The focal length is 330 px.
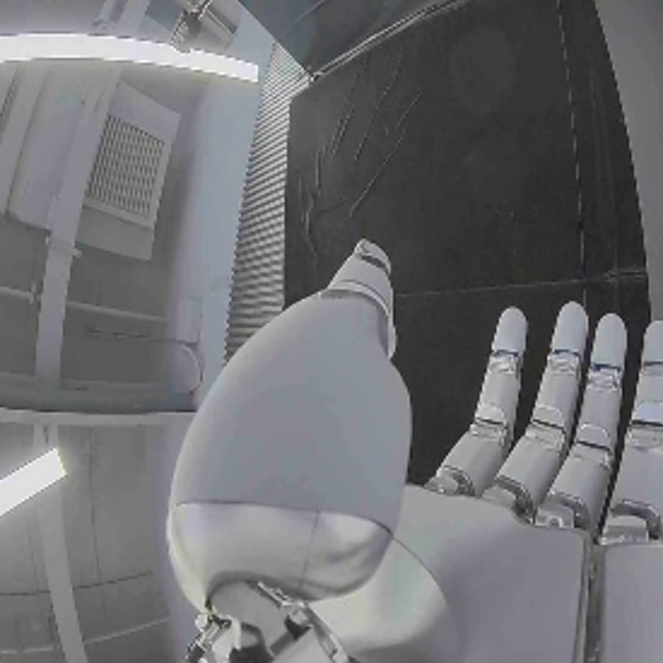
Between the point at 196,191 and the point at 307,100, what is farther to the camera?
the point at 196,191

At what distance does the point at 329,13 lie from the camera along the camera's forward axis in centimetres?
109.7

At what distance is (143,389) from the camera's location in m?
2.15

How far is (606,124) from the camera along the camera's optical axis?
0.52 meters

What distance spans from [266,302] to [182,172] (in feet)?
4.00

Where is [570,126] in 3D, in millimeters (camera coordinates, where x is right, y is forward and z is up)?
(564, 587, 406)

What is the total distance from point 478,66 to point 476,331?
0.65m

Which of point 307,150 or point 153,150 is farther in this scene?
point 153,150

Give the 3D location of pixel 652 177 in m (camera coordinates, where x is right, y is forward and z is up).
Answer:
(0.395, 0.258, 0.156)

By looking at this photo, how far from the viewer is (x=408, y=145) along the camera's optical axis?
97.9 cm

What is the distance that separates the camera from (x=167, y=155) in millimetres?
1997

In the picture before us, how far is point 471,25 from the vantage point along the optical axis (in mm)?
795

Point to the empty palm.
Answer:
(550, 543)

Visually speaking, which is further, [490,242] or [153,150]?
[153,150]

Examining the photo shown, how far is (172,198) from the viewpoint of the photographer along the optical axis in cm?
216.2

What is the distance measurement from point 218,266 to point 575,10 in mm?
1927

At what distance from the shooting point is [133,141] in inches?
70.57

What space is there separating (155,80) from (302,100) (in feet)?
3.90
